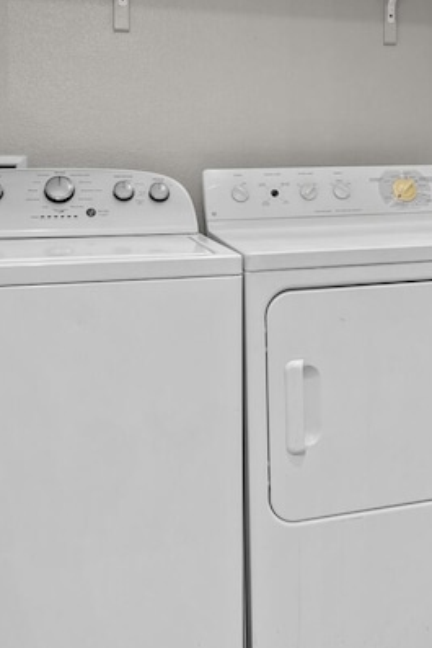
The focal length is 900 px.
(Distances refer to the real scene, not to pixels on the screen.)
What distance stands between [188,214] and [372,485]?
79cm

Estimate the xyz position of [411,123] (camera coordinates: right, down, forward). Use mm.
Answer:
(542, -557, 2424)

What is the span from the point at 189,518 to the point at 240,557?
122mm

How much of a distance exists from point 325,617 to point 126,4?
1.46m

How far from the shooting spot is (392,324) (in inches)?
65.8

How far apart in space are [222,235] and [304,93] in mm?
534

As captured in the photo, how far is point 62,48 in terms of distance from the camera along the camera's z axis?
7.15ft

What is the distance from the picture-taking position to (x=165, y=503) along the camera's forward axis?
1.60 m

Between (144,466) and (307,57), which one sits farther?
(307,57)

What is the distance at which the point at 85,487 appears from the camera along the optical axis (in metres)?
1.56

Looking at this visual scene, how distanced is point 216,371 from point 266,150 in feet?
2.98

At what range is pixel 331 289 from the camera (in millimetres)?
1637

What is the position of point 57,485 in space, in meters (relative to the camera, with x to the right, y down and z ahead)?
(-0.25, 0.25, 1.55)

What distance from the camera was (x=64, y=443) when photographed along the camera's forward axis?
60.9 inches

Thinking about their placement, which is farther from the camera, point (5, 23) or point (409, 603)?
point (5, 23)

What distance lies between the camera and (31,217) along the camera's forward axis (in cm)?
206

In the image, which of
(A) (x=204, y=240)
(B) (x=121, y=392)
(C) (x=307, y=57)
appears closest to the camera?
(B) (x=121, y=392)

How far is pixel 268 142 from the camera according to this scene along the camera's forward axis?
2320 mm

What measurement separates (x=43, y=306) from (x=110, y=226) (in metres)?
0.61

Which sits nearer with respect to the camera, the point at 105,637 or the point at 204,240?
the point at 105,637

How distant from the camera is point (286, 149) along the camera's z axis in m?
2.33

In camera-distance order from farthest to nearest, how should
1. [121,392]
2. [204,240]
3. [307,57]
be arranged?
[307,57] → [204,240] → [121,392]

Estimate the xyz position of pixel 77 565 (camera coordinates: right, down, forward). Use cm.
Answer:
(-22, 38, 158)
